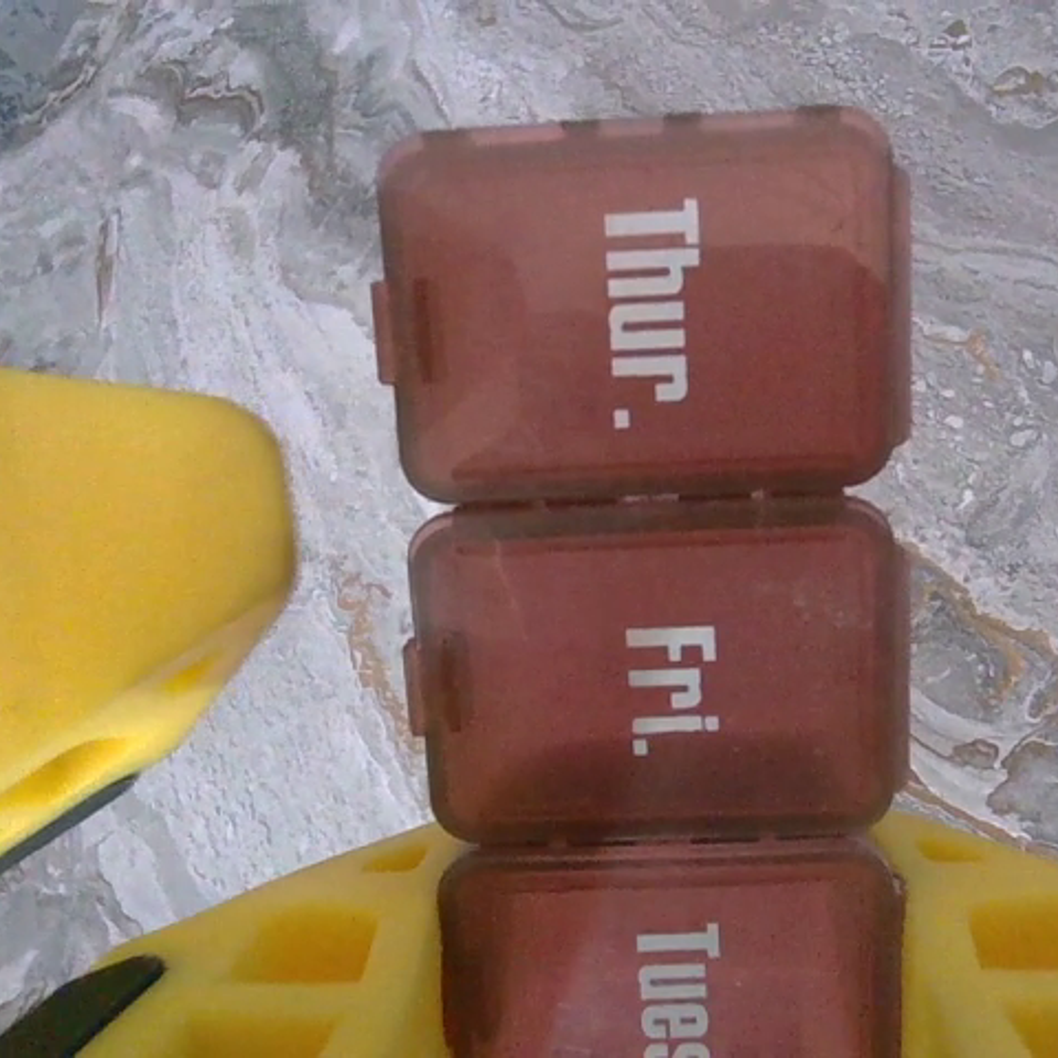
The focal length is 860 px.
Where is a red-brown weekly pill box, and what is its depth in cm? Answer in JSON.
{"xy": [651, 666], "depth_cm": 6.8}
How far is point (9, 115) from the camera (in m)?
0.455
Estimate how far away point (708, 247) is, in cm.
6.3
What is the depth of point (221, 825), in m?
0.273
